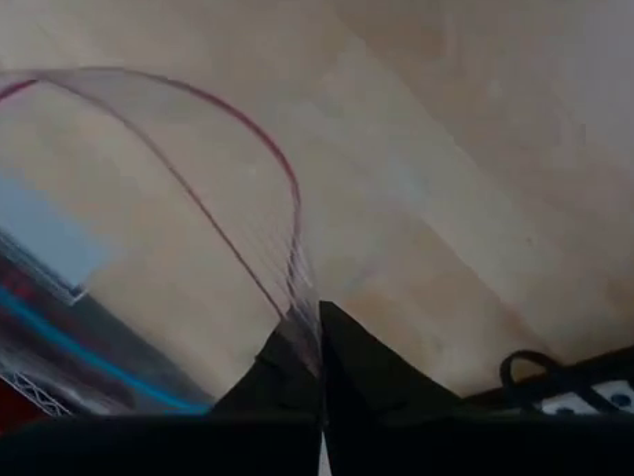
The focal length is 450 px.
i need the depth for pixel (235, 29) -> 0.224 meters.
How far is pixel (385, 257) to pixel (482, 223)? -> 0.059 meters.
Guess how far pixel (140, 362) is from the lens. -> 0.416 meters.
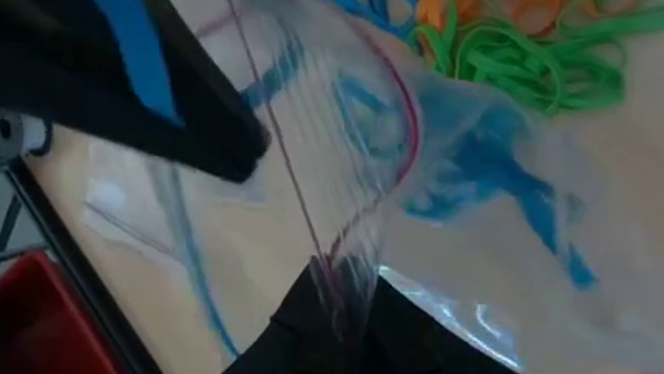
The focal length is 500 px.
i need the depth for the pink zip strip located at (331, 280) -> 0.092 meters.
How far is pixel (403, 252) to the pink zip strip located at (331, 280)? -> 0.243 meters.
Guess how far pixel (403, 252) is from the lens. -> 0.329 meters.
